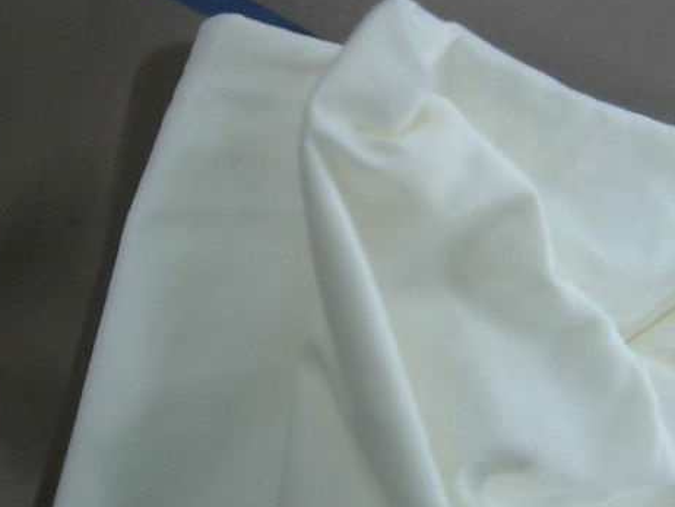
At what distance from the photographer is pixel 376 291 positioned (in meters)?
0.18

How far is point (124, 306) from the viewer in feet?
0.56

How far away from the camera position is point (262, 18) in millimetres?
183

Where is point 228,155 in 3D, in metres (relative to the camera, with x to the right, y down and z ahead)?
(-0.029, -0.026, 0.179)

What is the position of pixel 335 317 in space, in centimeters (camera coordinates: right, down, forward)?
(-0.1, 1.7, 17.9)

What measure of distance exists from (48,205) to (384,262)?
85 mm

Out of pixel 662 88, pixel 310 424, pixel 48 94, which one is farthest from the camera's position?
pixel 662 88

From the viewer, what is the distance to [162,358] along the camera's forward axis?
17.6 cm

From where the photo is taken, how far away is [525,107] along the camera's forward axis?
0.680ft

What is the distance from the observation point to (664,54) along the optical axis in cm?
26.1

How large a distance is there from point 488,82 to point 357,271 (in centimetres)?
7.2

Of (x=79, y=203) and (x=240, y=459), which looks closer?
(x=79, y=203)

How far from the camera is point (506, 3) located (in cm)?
22.3

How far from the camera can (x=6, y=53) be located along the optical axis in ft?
0.51

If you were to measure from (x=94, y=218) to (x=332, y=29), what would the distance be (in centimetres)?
8.4

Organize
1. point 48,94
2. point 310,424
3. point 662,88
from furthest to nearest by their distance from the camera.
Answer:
point 662,88
point 310,424
point 48,94

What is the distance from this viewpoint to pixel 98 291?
0.556 ft

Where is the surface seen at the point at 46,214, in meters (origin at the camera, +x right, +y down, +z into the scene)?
(-0.069, -0.009, 0.163)

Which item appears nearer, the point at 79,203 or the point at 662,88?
the point at 79,203

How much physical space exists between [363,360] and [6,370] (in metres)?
0.09

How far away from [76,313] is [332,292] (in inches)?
2.49

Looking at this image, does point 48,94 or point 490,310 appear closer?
point 48,94

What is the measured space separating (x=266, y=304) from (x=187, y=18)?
7.8 centimetres
